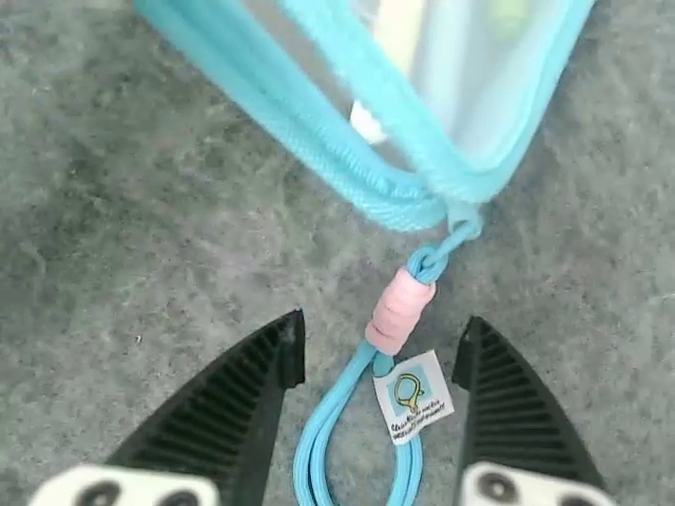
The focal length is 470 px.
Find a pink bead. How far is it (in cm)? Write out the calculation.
Location: (401, 306)
Opposite edges: (379, 300), (417, 323)
Size in pixels = √((417 − 379)² + (323 − 300)²) = 44 px
Actual size ≈ 1.5 cm
Distance = focal length × actual size ÷ size in pixels = 470 × 1.5 ÷ 44 = 16.0 cm
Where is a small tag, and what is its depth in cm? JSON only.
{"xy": [412, 396], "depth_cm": 19.4}
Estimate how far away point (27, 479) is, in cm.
17.8
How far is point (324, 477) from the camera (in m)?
0.188
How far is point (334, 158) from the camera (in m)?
0.121
